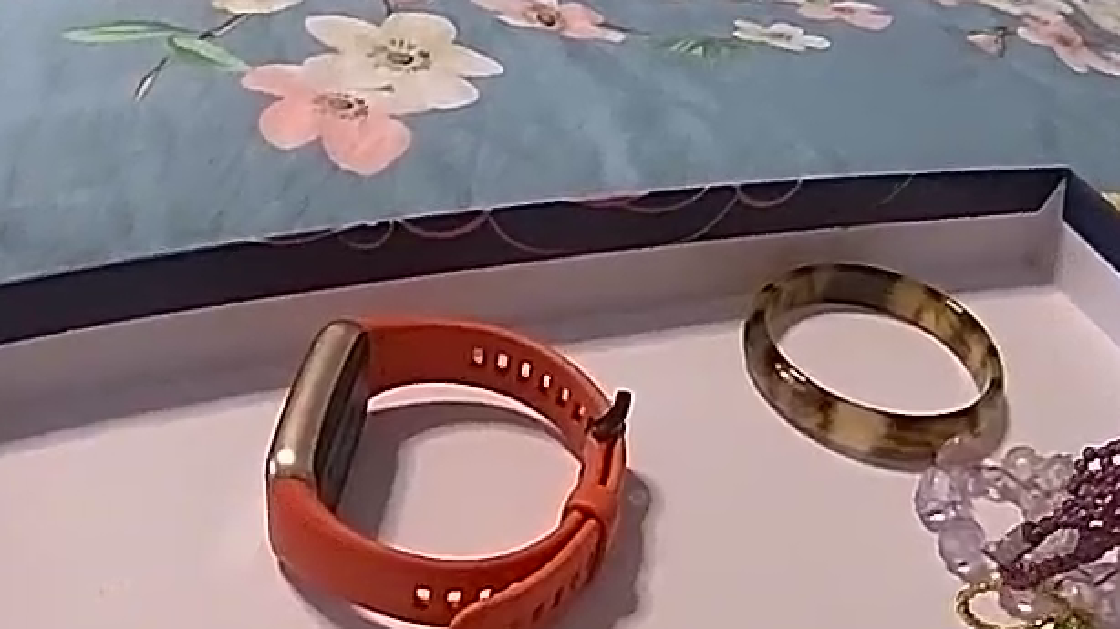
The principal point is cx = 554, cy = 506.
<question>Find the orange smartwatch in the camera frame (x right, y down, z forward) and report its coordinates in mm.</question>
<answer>(-11, 21, 177)</answer>
